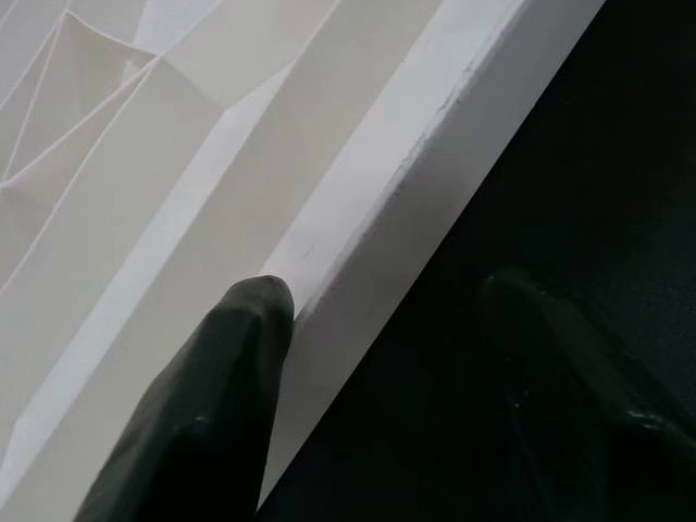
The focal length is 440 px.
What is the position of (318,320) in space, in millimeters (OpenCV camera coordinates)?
(-8, 13, 96)

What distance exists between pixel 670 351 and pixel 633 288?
0.60 inches

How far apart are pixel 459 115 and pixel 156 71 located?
0.114 meters

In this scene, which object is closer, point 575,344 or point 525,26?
point 575,344

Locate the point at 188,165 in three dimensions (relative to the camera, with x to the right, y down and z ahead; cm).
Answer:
(-6.3, -3.6, 16.9)

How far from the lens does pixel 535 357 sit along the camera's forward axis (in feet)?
0.253

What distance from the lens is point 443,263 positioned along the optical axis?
0.122 meters

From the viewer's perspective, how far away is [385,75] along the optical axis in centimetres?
13.4

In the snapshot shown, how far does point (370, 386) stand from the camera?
0.117m

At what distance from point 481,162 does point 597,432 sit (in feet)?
0.211

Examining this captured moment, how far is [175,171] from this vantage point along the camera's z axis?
167 millimetres

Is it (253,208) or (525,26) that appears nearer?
(525,26)

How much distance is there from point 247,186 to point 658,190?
105 mm

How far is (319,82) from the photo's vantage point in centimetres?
12.6

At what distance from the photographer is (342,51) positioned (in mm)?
126

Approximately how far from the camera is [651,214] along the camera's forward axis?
10.5 cm

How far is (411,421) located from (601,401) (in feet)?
0.181

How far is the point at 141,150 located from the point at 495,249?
12.6 cm

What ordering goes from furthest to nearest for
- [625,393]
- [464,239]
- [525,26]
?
[464,239], [525,26], [625,393]

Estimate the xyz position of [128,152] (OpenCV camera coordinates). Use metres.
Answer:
(-0.080, -0.038, 0.156)

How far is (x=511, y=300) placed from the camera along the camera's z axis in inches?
3.36

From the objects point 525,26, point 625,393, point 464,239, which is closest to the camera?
point 625,393
